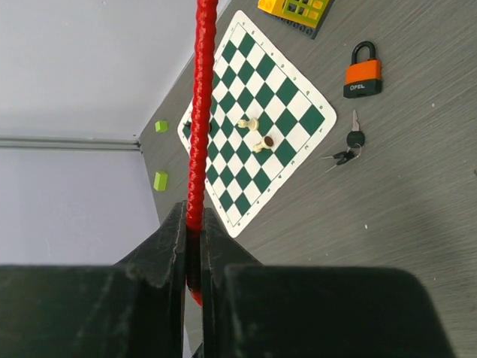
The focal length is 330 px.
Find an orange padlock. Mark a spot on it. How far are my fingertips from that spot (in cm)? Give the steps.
Where the fingertips would meet: at (194, 215), depth ≈ 14.9 cm
Orange padlock: at (363, 83), depth ≈ 42.1 cm
Ahead = object depth - fingertip depth = 42.1 - 14.9 = 27.2 cm
Right of the fingertips ≈ 21.6 cm
Down from the fingertips ≈ -14.0 cm
Total distance = sqrt(ahead^2 + right^2 + down^2) = sqrt(27.2^2 + 21.6^2 + (-14.0)^2) = 37.4 cm
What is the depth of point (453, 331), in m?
0.368
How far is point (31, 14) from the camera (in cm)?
60.9
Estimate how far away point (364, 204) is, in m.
0.450
